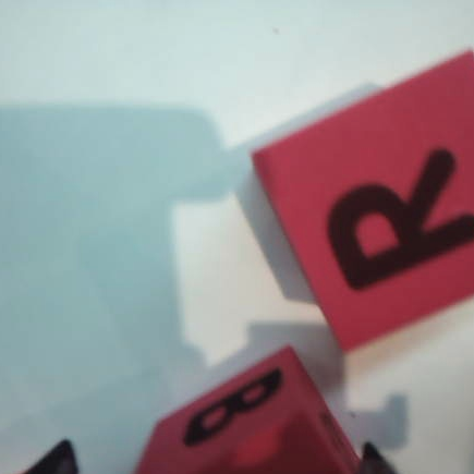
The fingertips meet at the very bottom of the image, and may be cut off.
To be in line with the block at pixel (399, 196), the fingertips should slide 1.5 inches right.
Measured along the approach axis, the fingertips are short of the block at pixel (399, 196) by 1.4 inches.
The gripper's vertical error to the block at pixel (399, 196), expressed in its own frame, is 1.6 inches up.
